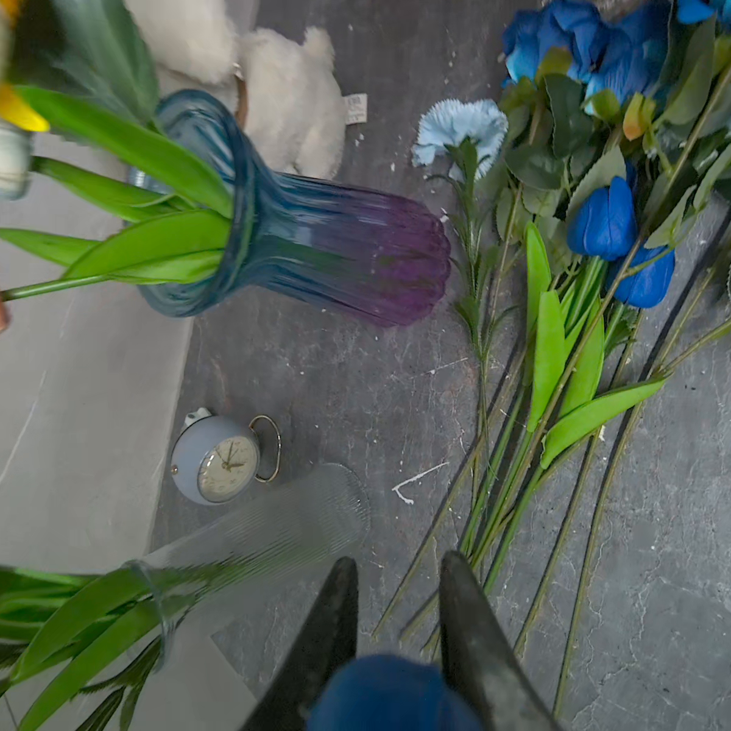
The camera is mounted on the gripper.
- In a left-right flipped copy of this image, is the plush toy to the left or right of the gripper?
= right
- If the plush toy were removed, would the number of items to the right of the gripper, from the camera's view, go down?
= no
